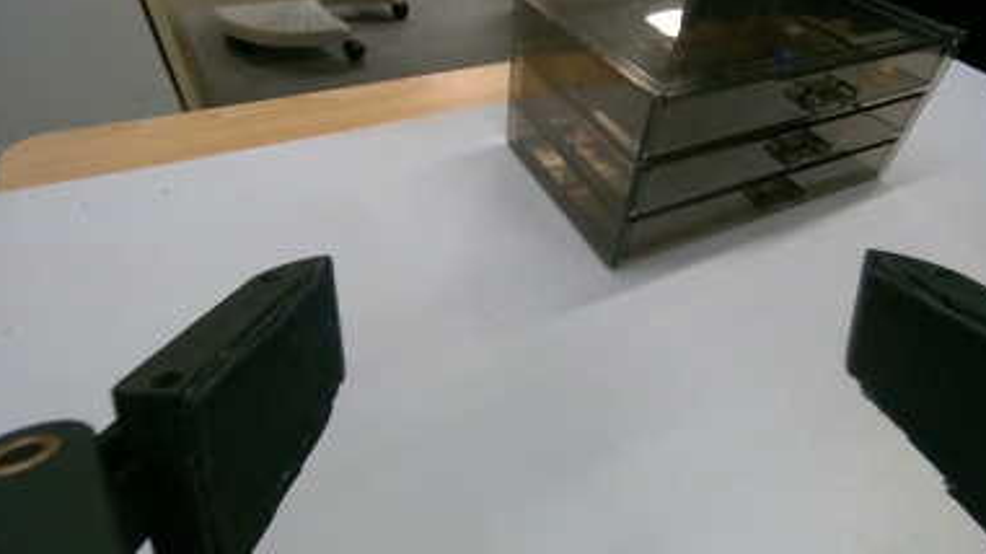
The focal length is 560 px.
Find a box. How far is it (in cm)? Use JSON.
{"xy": [725, 99], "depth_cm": 25.9}
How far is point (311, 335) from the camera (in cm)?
8.1
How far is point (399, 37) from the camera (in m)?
1.825
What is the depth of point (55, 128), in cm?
113.5
